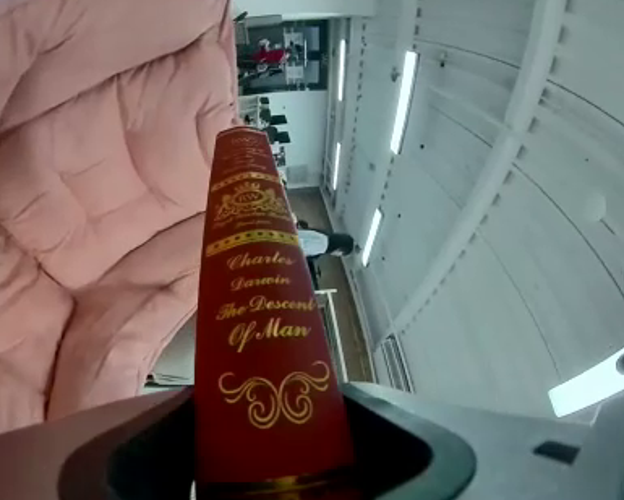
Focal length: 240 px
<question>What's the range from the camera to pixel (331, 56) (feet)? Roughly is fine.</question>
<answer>Its depth is about 15 feet.</answer>
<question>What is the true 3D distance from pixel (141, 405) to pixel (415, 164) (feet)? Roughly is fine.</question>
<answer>Roughly 12 feet.</answer>
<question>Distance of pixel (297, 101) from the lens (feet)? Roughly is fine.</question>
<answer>Close to 16 feet.</answer>
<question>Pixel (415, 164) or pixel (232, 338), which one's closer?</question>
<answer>Looks like pixel (232, 338).</answer>
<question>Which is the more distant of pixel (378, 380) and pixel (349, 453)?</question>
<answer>Pixel (378, 380), by depth.</answer>
